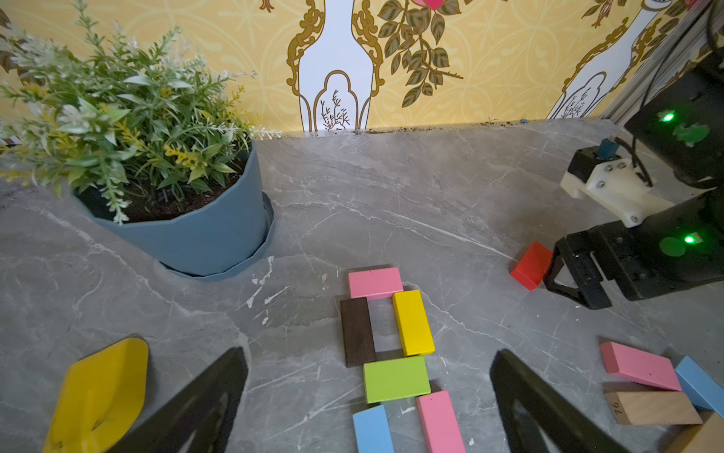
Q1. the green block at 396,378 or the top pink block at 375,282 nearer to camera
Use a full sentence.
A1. Between the green block at 396,378 and the top pink block at 375,282, the one more in the foreground is the green block.

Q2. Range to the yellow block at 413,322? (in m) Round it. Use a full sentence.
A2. The camera sees the yellow block at 413,322 at a depth of 0.27 m.

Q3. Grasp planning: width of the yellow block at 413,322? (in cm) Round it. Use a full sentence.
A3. The real width of the yellow block at 413,322 is roughly 3 cm.

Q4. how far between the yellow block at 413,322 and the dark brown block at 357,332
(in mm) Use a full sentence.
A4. Going straight from the yellow block at 413,322 to the dark brown block at 357,332 covers 59 mm.

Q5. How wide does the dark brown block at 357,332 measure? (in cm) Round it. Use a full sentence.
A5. The dark brown block at 357,332 is roughly 3 cm across.

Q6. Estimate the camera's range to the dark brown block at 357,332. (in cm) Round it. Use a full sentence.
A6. In this image, the depth of the dark brown block at 357,332 is roughly 26 cm.

